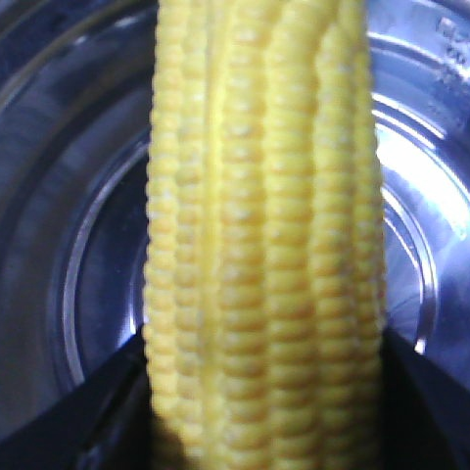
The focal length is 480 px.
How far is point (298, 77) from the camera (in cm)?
8.1
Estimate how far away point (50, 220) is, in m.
0.188
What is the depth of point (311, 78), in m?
0.082
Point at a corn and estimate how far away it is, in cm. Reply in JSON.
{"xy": [265, 266], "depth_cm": 7.7}
